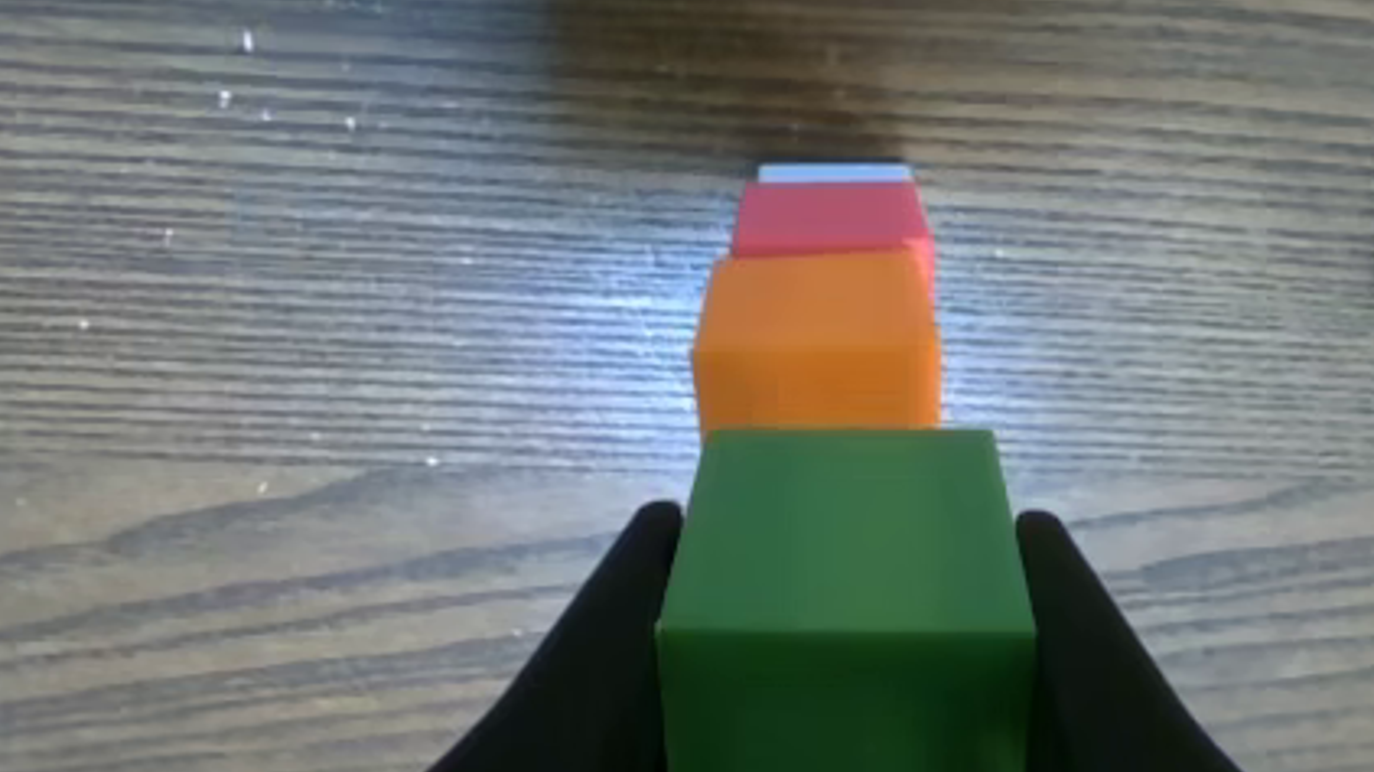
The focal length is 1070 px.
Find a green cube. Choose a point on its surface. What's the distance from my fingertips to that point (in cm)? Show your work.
Where the fingertips would meet: at (847, 573), depth ≈ 9.9 cm
Green cube: at (844, 610), depth ≈ 7.5 cm
Ahead = object depth - fingertip depth = 7.5 - 9.9 = -2.4 cm
Right of the fingertips ≈ 0.0 cm
Down from the fingertips ≈ -0.5 cm
Distance = sqrt(ahead^2 + right^2 + down^2) = sqrt((-2.4)^2 + 0.0^2 + (-0.5)^2) = 2.5 cm
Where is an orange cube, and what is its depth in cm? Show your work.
Pixel: (818, 353)
Edges: (694, 342), (935, 338)
Size in the image = sqrt((935 - 694)^2 + (342 - 338)^2) = 241 px
Real size ≈ 2.6 cm
Depth = focal length * real size / size in the image = 1070 * 2.6 / 241 = 11.5 cm
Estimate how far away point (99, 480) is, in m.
0.198
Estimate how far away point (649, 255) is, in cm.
18.8
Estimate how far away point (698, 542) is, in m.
0.081
